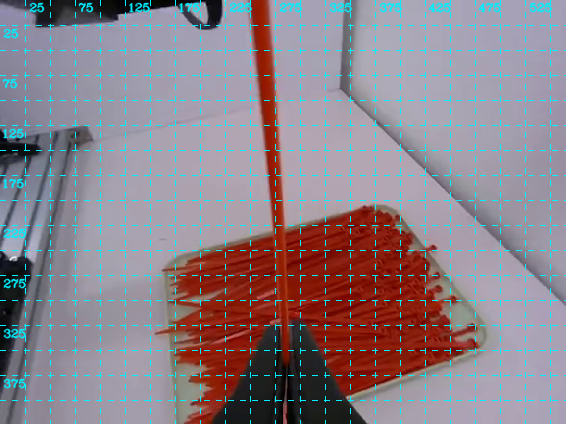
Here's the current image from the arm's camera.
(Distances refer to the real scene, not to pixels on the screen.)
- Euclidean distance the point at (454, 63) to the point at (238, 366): 55.1 centimeters
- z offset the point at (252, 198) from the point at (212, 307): 16.0 centimeters
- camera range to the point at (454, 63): 54.9 centimeters
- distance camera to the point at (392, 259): 49.8 centimeters
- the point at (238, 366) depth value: 40.1 centimeters
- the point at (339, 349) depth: 40.5 centimeters
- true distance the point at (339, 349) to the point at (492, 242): 30.5 centimeters
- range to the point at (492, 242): 52.6 centimeters
